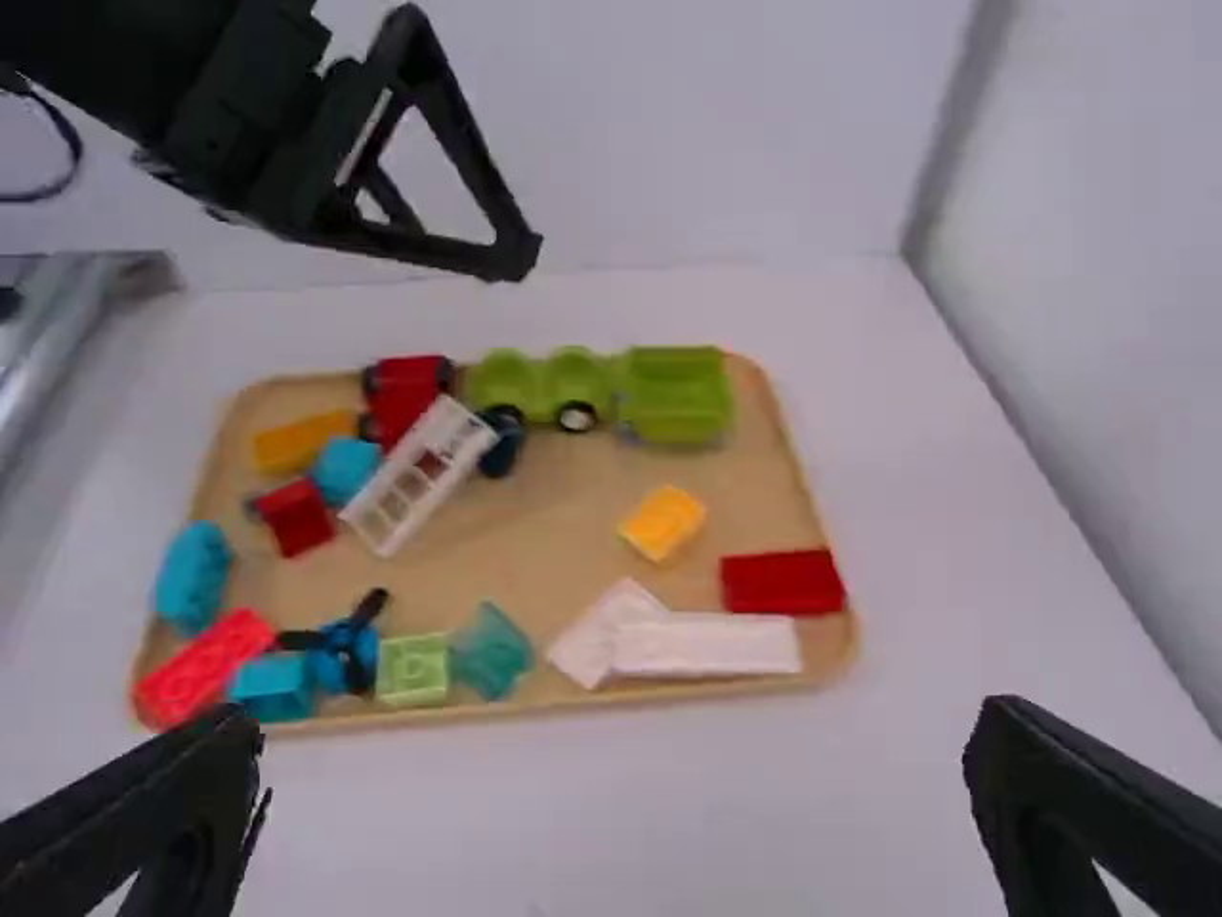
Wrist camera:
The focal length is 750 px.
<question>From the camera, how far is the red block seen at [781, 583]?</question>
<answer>40.9 centimetres</answer>
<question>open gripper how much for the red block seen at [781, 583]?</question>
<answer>3.6 centimetres</answer>
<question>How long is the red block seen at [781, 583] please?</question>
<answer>6.7 centimetres</answer>
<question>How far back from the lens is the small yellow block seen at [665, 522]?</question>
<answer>43.9 centimetres</answer>
